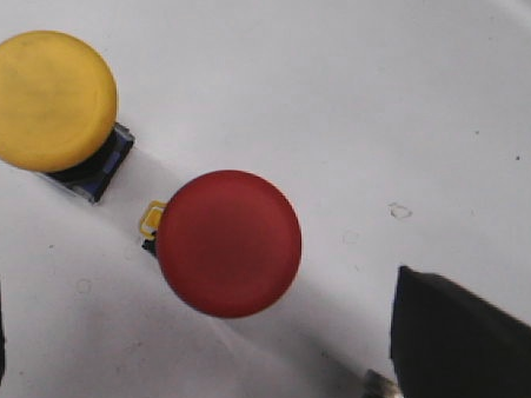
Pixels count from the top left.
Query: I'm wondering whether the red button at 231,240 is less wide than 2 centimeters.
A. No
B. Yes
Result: A
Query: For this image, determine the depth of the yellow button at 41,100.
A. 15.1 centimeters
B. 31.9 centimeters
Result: A
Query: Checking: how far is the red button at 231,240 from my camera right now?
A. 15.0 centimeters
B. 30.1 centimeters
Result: A
